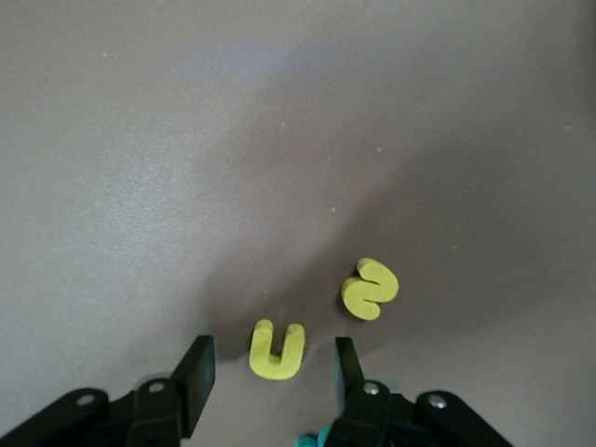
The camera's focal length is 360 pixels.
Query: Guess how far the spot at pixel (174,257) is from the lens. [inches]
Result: 6.3
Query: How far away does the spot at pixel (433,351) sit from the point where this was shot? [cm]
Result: 16.8
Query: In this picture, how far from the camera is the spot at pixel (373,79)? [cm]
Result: 14.8
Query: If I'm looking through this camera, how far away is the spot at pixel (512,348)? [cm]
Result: 16.9
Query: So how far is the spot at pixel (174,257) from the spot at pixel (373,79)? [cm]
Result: 11.4
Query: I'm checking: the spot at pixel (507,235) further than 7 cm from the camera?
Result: yes
